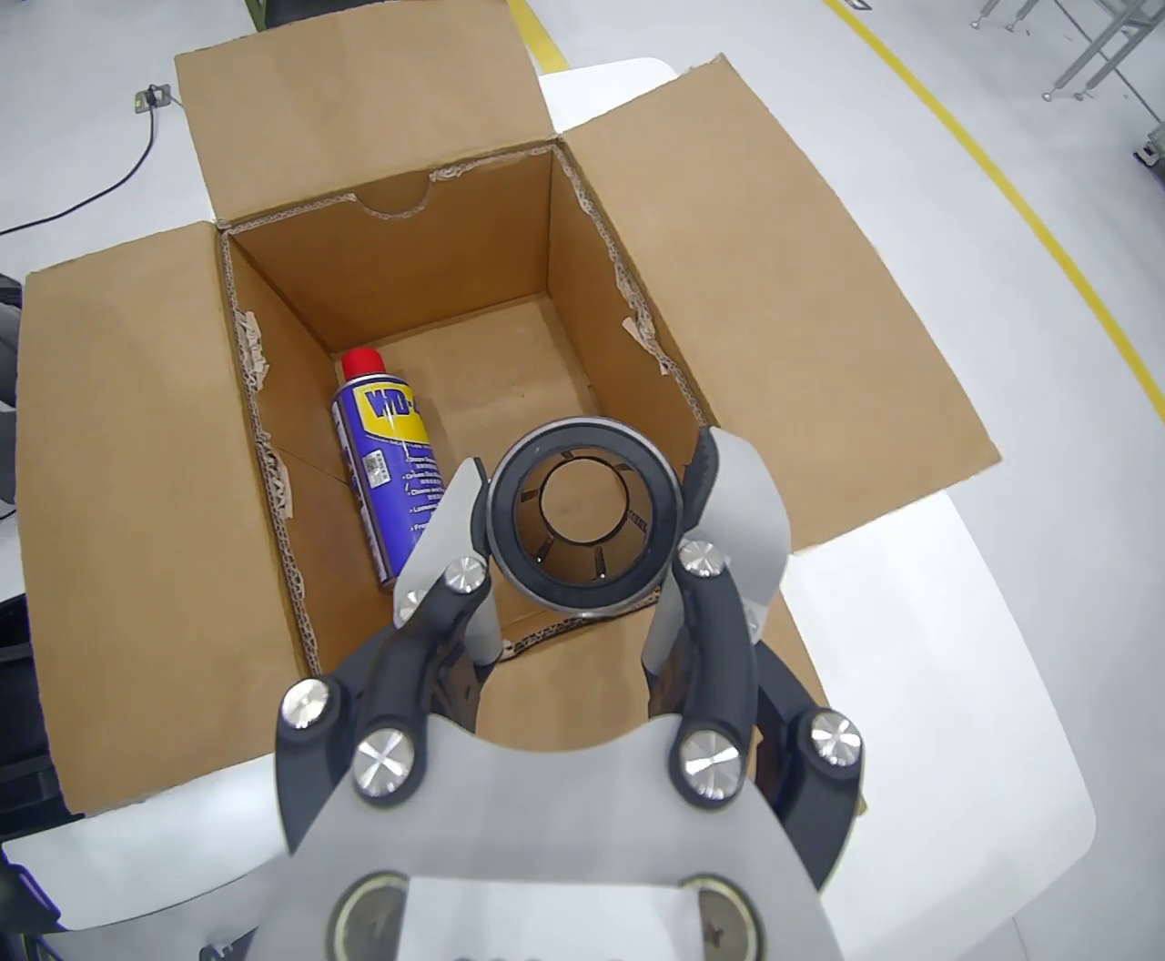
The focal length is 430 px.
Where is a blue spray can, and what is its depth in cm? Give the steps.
Position in the image: (390, 454)
Edges: (350, 473), (432, 450)
Size in pixels = √((432 - 350)² + (473 - 450)²) = 85 px
Real size ≈ 5.9 cm
Depth = focal length · real size / size in pixels = 430 · 5.9 / 85 = 29.8 cm
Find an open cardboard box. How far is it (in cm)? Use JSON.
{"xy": [774, 302], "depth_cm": 23.9}
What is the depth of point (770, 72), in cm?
149.9
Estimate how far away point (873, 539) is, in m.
0.394
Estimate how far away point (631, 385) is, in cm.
32.0
